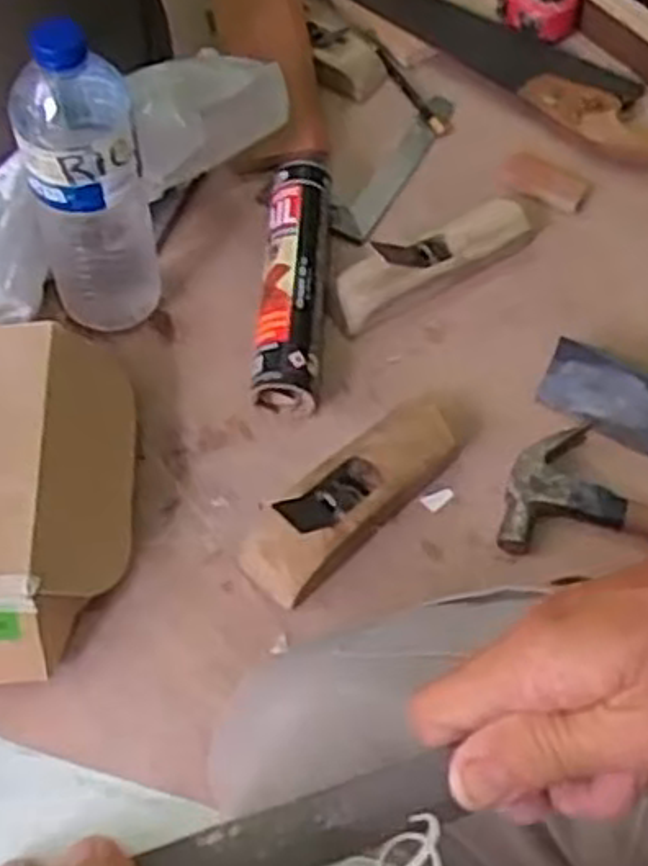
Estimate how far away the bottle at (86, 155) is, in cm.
72.7
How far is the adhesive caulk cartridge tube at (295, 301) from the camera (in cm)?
83.2
